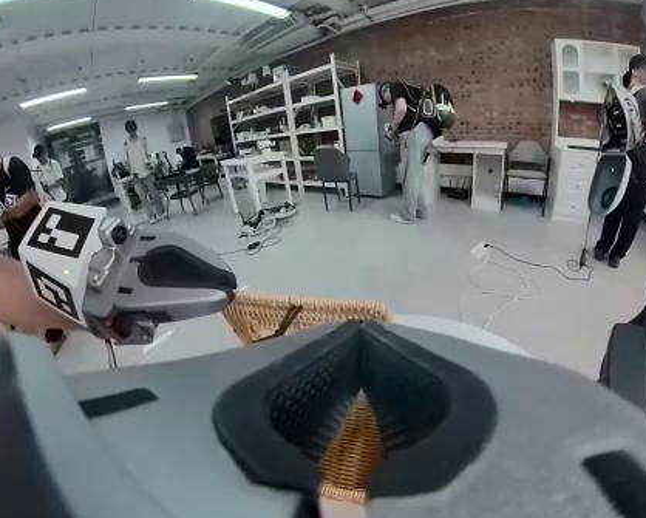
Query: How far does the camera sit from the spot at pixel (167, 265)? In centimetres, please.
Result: Estimated at 22.9 centimetres.
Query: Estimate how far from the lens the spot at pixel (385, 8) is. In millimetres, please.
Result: About 1721 millimetres from the camera.
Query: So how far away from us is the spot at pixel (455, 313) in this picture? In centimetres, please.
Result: I'd estimate 121.6 centimetres.
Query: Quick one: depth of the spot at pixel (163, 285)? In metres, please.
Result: Looks like 0.203 metres.
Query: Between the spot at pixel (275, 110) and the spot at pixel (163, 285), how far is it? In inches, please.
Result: My estimate is 163.4 inches.
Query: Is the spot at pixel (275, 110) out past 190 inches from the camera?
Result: Nope.
